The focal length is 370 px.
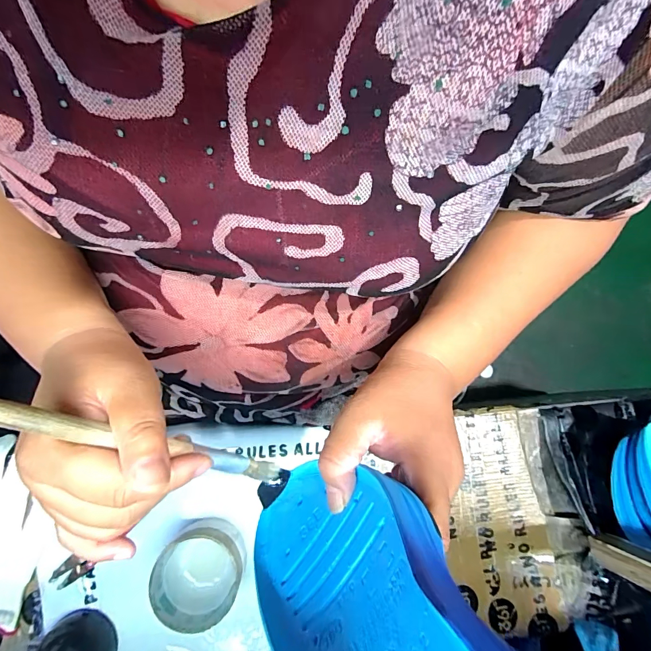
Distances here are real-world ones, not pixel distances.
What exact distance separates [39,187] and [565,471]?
54.8 cm

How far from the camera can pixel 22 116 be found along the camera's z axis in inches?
6.08

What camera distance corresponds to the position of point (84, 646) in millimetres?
342

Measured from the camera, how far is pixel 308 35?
0.137 meters

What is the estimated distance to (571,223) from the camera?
0.915ft

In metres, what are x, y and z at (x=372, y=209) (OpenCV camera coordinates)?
(0.021, -0.052, 0.169)

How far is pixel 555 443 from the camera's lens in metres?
0.450

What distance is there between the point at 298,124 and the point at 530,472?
0.474m

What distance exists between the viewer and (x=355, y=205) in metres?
0.167

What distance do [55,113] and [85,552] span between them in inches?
8.53

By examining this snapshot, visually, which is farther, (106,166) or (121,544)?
(121,544)

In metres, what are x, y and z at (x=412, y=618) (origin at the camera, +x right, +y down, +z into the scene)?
(0.029, 0.099, 0.124)

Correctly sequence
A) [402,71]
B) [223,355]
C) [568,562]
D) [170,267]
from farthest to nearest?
[568,562] > [223,355] > [170,267] > [402,71]

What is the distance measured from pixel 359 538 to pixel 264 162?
181 millimetres

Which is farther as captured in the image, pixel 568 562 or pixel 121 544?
pixel 568 562

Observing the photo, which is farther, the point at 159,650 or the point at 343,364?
the point at 159,650

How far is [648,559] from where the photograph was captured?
0.336 meters

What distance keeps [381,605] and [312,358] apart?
0.169 metres

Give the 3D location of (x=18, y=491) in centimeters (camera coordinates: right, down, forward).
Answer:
(-33.3, 18.0, 38.9)

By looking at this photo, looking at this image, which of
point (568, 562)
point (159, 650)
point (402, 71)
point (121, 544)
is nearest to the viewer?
point (402, 71)

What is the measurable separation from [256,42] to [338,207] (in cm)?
6.8

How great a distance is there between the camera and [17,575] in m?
0.369

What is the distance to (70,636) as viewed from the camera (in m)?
0.345
